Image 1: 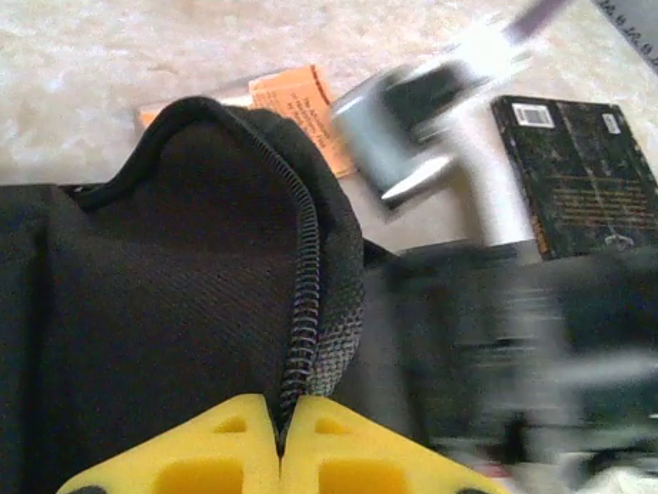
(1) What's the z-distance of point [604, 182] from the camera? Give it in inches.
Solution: 22.2
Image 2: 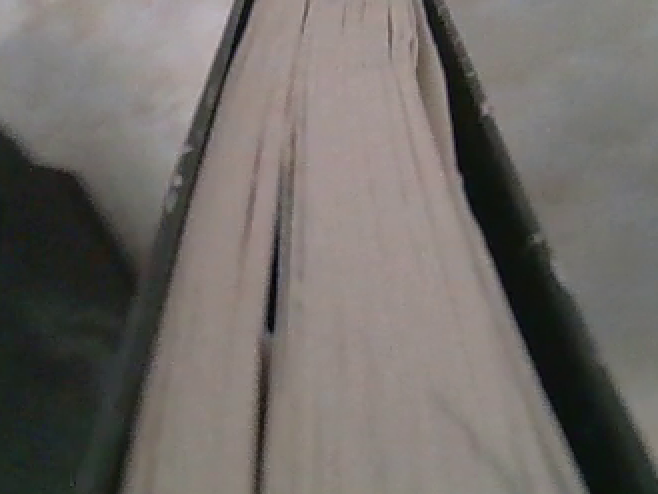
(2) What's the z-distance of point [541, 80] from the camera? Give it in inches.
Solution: 9.9
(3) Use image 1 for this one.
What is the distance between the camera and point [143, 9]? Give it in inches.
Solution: 21.2
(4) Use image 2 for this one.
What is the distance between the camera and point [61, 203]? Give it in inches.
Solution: 11.6
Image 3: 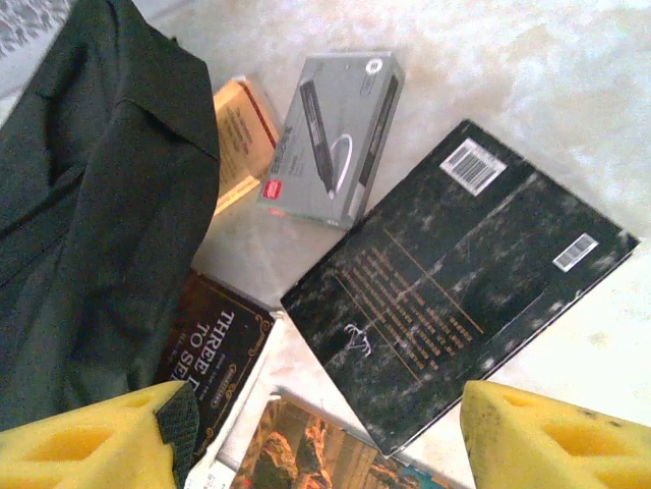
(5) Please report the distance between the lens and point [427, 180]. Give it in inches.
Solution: 12.0
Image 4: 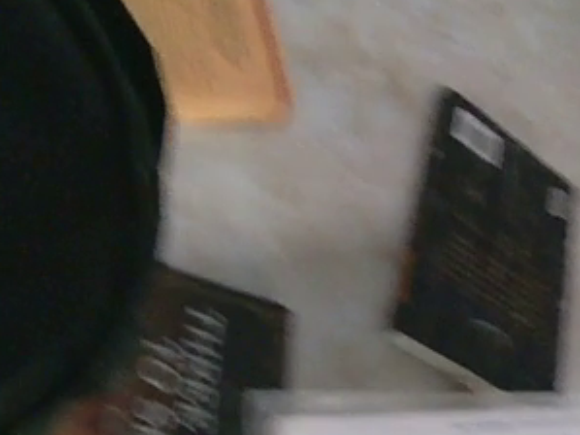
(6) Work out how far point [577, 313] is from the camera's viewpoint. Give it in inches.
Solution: 22.6
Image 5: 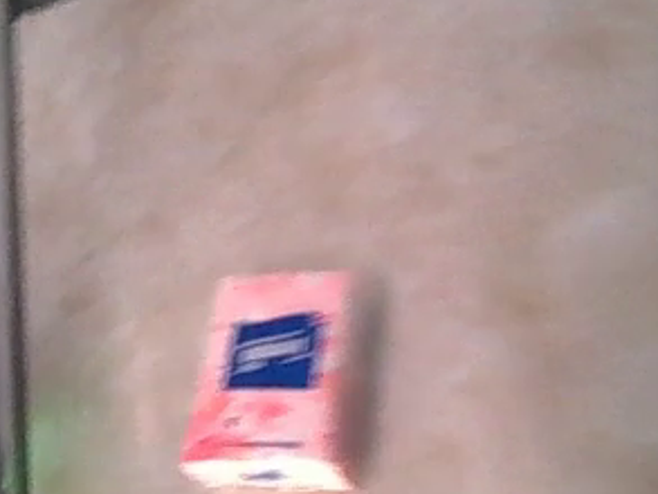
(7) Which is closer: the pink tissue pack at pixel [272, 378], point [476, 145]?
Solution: pink tissue pack at pixel [272, 378]
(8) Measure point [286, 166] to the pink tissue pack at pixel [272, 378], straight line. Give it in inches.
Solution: 4.7
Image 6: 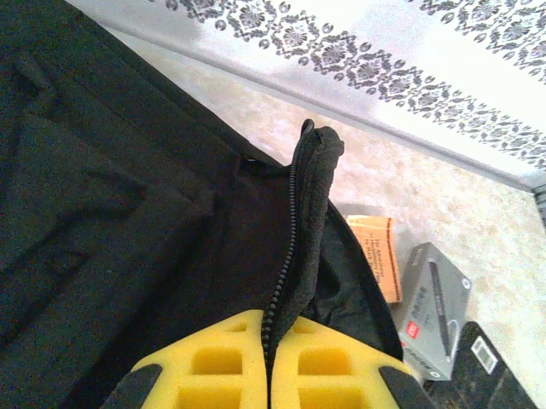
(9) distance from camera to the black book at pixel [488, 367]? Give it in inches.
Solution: 17.0
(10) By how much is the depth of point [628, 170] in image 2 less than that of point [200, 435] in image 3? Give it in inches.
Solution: 3.9
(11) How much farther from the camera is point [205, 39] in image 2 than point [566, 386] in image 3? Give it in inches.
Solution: 4.3
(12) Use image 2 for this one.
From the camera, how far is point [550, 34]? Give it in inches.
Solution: 9.9
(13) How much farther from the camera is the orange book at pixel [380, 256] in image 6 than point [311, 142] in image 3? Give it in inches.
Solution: 3.0
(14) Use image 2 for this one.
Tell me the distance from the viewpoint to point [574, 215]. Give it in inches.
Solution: 9.5
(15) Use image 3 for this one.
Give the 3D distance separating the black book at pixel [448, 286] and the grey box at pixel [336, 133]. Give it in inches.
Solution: 5.9
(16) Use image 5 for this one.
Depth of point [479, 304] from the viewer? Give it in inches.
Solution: 12.7
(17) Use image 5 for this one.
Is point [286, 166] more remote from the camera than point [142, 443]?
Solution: Yes
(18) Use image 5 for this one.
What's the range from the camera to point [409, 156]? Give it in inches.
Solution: 14.6
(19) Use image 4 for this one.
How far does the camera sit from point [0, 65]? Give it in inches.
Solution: 10.5
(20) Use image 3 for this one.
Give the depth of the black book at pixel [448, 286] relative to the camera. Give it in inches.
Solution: 10.9
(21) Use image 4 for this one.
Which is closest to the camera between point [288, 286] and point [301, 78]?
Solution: point [288, 286]
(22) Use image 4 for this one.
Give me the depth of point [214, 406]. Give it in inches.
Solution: 14.1
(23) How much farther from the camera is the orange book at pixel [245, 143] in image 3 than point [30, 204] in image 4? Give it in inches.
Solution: 5.7
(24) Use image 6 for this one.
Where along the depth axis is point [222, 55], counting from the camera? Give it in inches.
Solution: 17.6
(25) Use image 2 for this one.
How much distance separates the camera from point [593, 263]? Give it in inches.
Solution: 9.3
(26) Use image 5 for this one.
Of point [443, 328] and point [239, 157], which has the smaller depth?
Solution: point [443, 328]
